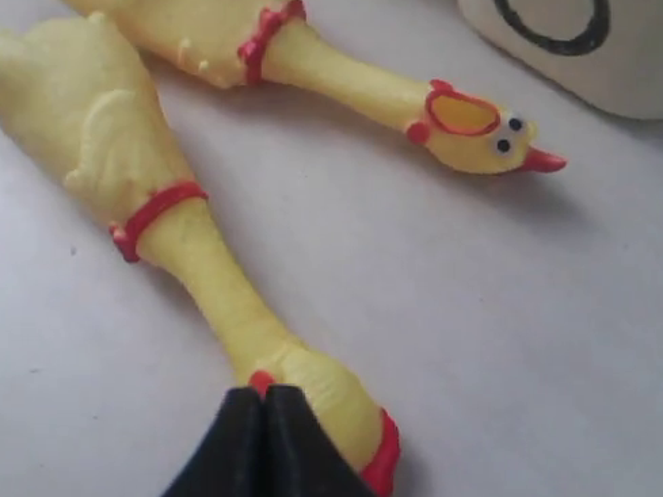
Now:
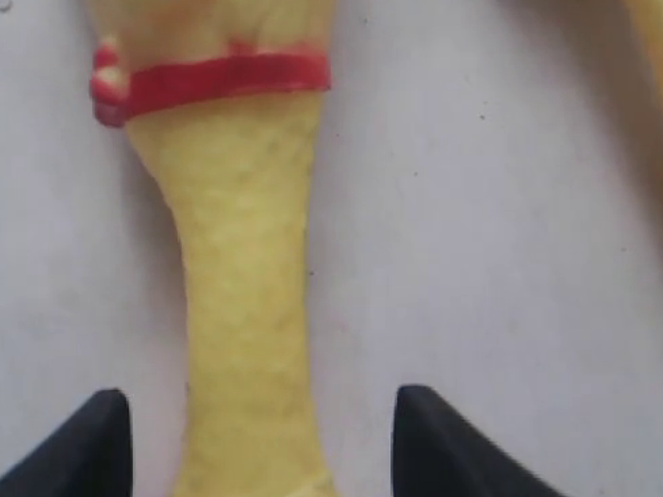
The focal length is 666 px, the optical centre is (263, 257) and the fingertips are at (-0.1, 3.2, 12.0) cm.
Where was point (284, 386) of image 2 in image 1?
[251, 309]
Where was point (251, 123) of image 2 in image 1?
[174, 218]
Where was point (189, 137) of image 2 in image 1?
[155, 236]
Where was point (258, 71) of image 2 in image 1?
[164, 198]
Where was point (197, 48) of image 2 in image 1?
[138, 203]
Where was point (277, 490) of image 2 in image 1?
[272, 351]
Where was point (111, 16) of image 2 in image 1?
[107, 215]
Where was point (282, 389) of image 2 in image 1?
[250, 310]
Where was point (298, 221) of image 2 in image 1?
[219, 244]
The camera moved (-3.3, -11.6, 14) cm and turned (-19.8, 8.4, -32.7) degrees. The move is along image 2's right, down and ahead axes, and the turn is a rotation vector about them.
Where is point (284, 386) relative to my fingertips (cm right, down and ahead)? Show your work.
In image 1: (251, 309)
Lens distortion: small
With the camera's turn undone = (251, 309) rotated by (19.8, -8.4, 32.7) degrees = (194, 42)
Parallax in y = 42 - 386 = -344 px
Pixels from centre = 42 - 257 = -215 px
Depth = (focal length × move down - pixels from centre × move ahead) / parallax = (666 × (-11.6) - (-215) × 14) / (-344) = (-7725.6 - (-3010)) / (-344) = -4715.6 / (-344) = 13.7 cm
Right of the camera = (x - centre x) × depth / focal length = (284 - 263) × 13.7 / 666 = 0.4 cm
Down from the camera = (y - centre y) × depth / focal length = (386 - 257) × 13.7 / 666 = 2.7 cm
From the fingertips = (right, down, depth) - fingertips = (0.4, 2.7, 13.7) - (-0.1, 3.2, 12.0) = (0.5, -0.5, 1.7) cm
If I closed now, would that point be between the fingertips? no
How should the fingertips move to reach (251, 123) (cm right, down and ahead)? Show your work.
In image 1: (174, 218)
Lens distortion: small
With the camera's turn undone = (174, 218) rotated by (19.8, -8.4, 32.7) degrees = (173, -99)
Parallax in y = -99 - 123 = -222 px
Pixels from centre = -99 - 257 = -356 px
Depth = (focal length × move down - pixels from centre × move ahead) / parallax = (666 × (-11.6) - (-356) × 14) / (-222) = (-7725.6 - (-4984)) / (-222) = -2741.6 / (-222) = 12.3 cm
Right of the camera = (x - centre x) × depth / focal length = (251 - 263) × 12.3 / 666 = -0.2 cm
Down from the camera = (y - centre y) × depth / focal length = (123 - 257) × 12.3 / 666 = -2.5 cm
From the fingertips = (right, down, depth) - fingertips = (-0.2, -2.5, 12.3) - (-0.1, 3.2, 12.0) = (-0.1, -5.7, 0.3) cm
If I closed now, would that point be between the fingertips? no
